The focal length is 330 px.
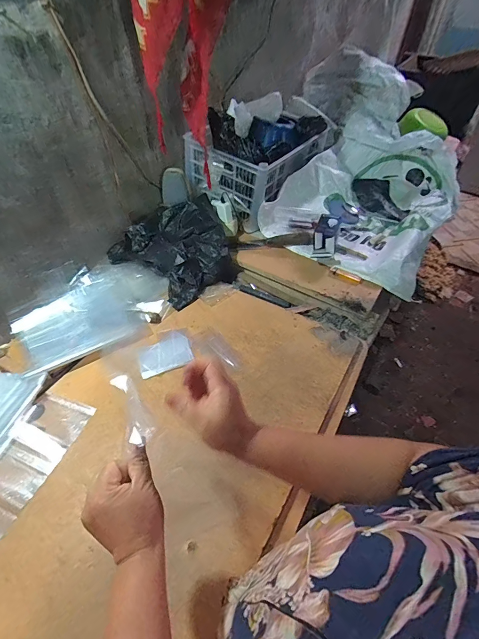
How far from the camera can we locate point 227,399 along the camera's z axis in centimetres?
36.0

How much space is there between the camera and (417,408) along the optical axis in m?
1.491

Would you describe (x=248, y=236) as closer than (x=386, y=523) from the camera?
No

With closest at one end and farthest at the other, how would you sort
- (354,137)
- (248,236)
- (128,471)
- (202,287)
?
1. (128,471)
2. (202,287)
3. (248,236)
4. (354,137)

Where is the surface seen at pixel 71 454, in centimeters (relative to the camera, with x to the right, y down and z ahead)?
(-29.9, 24.1, 58.7)

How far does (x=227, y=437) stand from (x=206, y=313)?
481mm

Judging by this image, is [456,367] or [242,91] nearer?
[242,91]

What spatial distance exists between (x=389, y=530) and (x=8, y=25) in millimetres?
838

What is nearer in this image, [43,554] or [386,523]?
[386,523]

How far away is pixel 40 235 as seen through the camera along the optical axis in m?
0.727

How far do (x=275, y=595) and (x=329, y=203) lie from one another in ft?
3.377

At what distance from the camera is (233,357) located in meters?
0.721

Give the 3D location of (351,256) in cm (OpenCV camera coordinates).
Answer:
(30.3, -17.1, 89.0)

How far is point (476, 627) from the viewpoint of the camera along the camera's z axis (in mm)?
174

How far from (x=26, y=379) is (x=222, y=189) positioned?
0.701 meters

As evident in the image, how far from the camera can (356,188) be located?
1.114 m

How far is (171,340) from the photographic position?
0.758 meters

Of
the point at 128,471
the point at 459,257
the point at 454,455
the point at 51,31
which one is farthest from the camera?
the point at 459,257

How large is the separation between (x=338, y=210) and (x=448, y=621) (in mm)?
1039

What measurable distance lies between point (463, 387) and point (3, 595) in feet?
5.797

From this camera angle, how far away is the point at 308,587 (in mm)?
248

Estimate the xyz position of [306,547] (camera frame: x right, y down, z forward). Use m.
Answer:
(0.058, 0.198, 0.286)

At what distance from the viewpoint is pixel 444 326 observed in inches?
71.15
